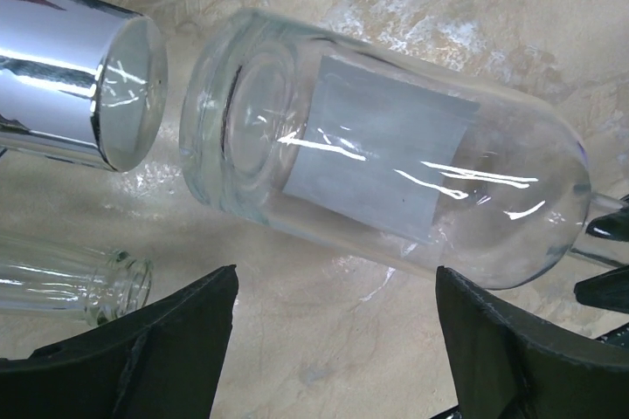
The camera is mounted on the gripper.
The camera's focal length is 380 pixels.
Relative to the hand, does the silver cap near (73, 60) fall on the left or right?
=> left
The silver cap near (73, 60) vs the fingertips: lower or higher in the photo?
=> higher
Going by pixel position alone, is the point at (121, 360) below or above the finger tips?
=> below
